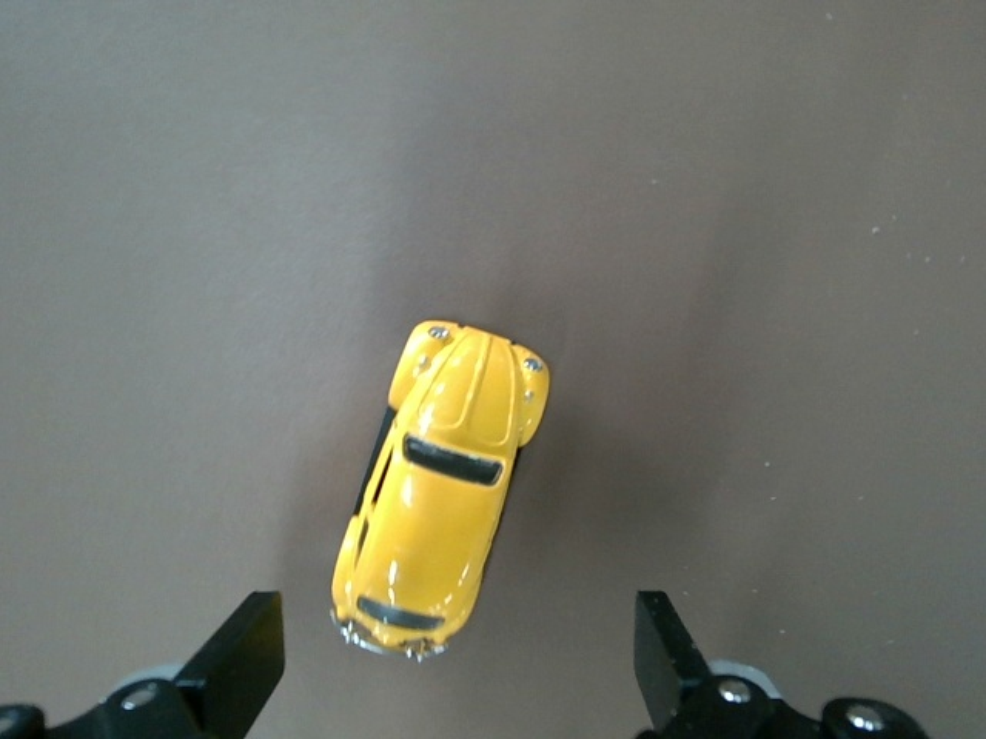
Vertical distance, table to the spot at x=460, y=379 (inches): 1.0
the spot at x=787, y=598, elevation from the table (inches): 0.0
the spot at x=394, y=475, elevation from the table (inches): 1.3
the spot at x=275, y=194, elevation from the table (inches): 0.0
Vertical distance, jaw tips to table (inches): 1.7
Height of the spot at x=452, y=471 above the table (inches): 1.3
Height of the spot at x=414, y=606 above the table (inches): 1.3
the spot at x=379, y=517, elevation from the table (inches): 1.3
